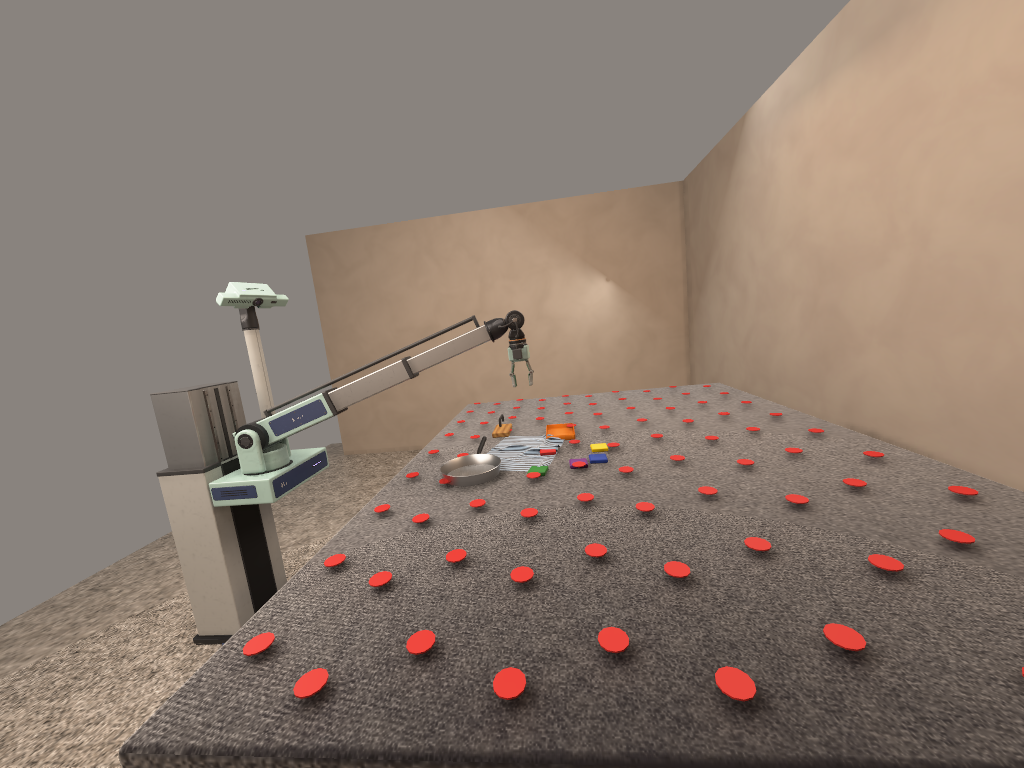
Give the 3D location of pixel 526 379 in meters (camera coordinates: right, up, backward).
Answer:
(0.158, 0.049, -4.168)

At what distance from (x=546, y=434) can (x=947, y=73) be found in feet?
6.275

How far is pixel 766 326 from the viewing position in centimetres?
249.6

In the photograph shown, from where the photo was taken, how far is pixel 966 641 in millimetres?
602

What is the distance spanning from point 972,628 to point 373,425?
14.696 feet

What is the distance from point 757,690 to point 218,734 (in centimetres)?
81.1

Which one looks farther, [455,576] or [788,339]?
[788,339]

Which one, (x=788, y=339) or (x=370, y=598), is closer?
(x=370, y=598)

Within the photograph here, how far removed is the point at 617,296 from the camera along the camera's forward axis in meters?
3.937

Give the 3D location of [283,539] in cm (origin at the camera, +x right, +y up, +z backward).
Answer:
(-158.6, -107.9, -265.6)

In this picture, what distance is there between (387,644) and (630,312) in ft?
12.299

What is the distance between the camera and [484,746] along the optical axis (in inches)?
20.69

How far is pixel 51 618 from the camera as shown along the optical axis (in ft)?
6.772

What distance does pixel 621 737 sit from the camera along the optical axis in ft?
1.701

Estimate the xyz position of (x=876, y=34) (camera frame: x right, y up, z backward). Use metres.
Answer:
(1.454, 1.394, -1.527)

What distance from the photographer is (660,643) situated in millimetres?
658

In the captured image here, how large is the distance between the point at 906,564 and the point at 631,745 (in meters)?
0.711

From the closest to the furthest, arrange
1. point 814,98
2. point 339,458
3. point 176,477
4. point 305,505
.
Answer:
point 176,477, point 814,98, point 305,505, point 339,458

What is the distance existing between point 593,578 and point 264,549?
1.425 meters

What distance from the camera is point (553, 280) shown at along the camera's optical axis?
13.044 ft

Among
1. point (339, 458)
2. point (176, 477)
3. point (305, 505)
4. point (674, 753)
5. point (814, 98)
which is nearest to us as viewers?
point (674, 753)

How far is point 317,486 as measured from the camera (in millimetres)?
3601
